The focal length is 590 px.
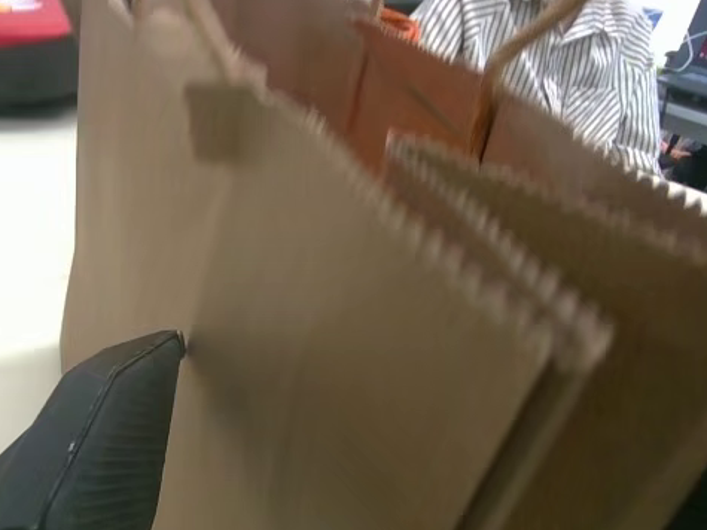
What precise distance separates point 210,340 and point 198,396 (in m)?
0.01

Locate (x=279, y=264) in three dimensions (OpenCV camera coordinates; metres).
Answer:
(-0.010, 0.000, 0.079)

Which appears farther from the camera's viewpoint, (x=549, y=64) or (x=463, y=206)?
(x=549, y=64)

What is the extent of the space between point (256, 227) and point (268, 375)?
0.02m

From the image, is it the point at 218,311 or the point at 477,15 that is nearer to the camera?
the point at 218,311

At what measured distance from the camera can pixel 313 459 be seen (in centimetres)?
7.3

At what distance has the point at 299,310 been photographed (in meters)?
0.07

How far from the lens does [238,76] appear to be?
86mm

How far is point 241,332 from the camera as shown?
0.09 meters

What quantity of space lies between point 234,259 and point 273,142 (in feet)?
0.07

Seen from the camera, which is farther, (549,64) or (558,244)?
(549,64)

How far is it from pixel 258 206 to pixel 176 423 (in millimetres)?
46

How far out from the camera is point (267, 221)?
0.268 ft

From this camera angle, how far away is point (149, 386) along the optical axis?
0.255 ft

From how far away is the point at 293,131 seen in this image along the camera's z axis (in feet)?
0.25

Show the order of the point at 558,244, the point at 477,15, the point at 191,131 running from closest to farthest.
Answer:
the point at 558,244
the point at 191,131
the point at 477,15

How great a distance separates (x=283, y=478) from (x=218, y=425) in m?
0.02

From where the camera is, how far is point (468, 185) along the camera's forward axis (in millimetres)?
74

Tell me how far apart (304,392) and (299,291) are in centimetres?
1.3

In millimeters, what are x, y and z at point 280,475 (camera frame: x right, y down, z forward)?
(-10, 29, 78)

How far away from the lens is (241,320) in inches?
3.46

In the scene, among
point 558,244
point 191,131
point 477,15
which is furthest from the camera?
point 477,15

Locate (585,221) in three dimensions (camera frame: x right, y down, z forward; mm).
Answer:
(25, -5, 64)
